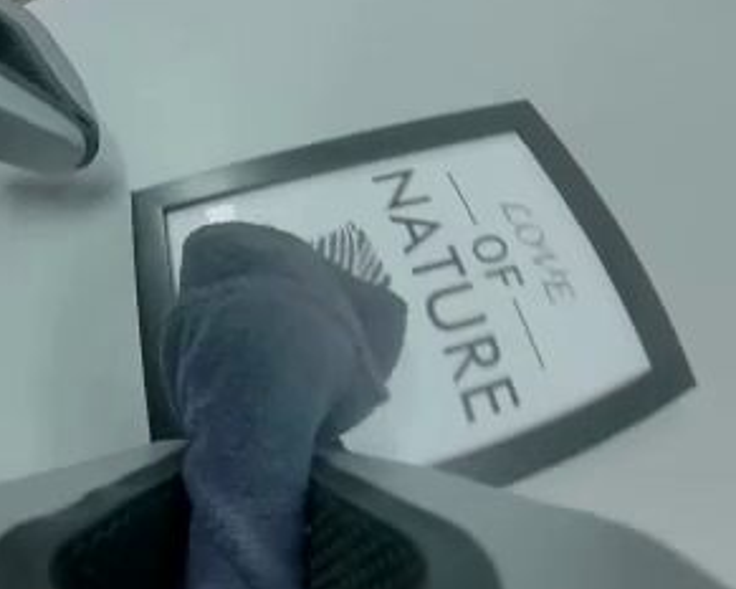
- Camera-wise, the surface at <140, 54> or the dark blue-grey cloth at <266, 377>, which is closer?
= dark blue-grey cloth at <266, 377>
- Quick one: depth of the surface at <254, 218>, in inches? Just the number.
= 6.0
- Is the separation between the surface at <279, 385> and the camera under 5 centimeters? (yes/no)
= No
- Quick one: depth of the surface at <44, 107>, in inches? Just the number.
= 3.8
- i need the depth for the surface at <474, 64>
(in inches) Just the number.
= 8.2
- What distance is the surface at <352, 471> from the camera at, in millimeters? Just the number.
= 91
